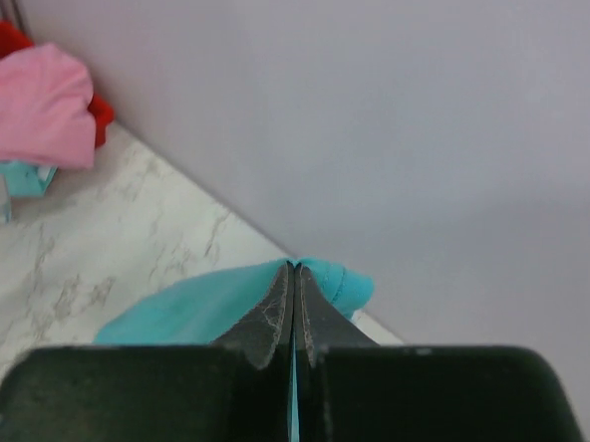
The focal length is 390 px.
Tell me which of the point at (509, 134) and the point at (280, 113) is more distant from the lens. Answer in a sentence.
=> That would be the point at (280, 113).
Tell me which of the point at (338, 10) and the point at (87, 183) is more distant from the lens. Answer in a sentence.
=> That would be the point at (87, 183).
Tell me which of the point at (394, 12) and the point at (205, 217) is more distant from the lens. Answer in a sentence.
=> That would be the point at (205, 217).
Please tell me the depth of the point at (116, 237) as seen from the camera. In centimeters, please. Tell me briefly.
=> About 62.4 cm from the camera.
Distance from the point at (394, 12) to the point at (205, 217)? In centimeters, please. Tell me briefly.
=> Around 45.8 cm.
